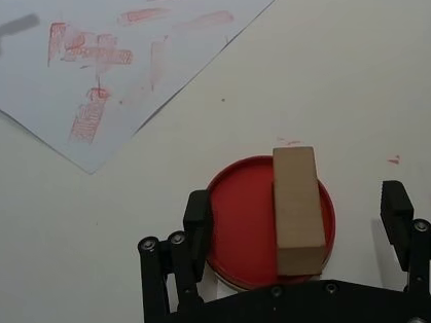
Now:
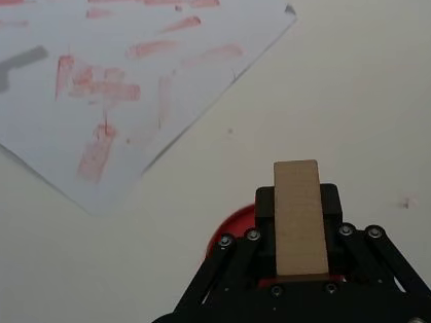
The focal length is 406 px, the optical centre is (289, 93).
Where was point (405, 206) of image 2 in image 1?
[395, 162]
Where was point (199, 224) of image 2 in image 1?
[191, 180]
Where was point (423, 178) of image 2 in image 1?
[413, 136]
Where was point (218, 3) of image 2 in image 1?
out of view
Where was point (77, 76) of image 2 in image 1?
[69, 42]
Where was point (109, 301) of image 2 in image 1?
[105, 251]
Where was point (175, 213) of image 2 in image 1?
[168, 169]
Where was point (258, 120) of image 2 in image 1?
[250, 83]
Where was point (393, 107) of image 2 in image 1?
[384, 70]
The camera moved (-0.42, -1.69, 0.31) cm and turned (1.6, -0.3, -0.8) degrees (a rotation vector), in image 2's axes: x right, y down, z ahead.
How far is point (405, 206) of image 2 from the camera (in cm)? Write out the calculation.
Match in image 1: (395, 162)
Lens distortion: small
With the camera's turn undone = (395, 162) rotated by (-1.6, 0.3, 0.8) degrees = (397, 175)
Shift in y = 175 − 206 = -31 px
Pixels from centre = 175 − 93 = 82 px
Depth = (focal length × move down − pixels from centre × move ahead) / shift = (406 × (-1.69) − 82 × 0.31) / (-31) = (-686.14 − 25.42) / (-31) = -711.56 / (-31) = 23.0 cm
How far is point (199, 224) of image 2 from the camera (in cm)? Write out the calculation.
Match in image 1: (191, 180)
Lens distortion: small
With the camera's turn undone = (191, 180) rotated by (-1.6, 0.3, 0.8) degrees = (191, 190)
Shift in y = 190 − 224 = -34 px
Pixels from centre = 190 − 93 = 97 px
Depth = (focal length × move down − pixels from centre × move ahead) / shift = (406 × (-1.69) − 97 × 0.31) / (-34) = (-686.14 − 30.07) / (-34) = -716.21 / (-34) = 21.1 cm
